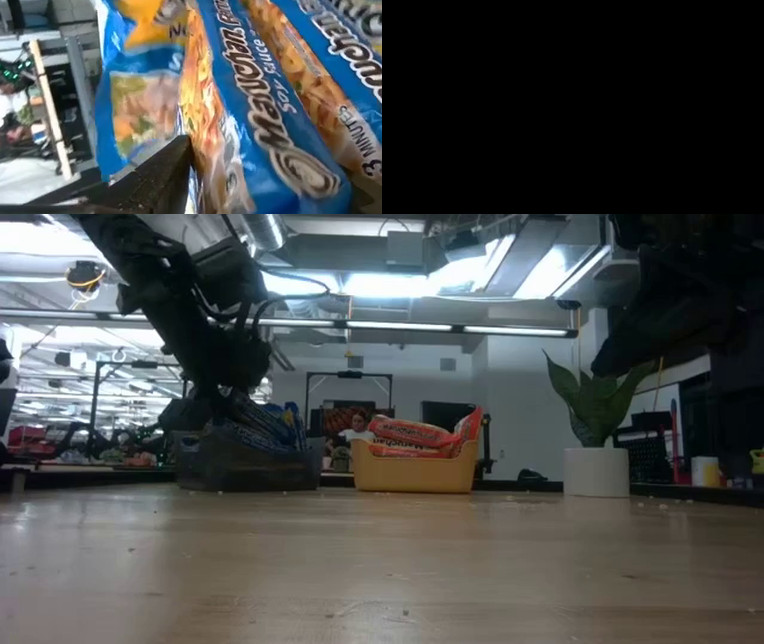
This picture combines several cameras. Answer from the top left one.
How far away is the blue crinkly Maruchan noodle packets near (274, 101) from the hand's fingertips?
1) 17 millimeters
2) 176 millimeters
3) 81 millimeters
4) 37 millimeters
4
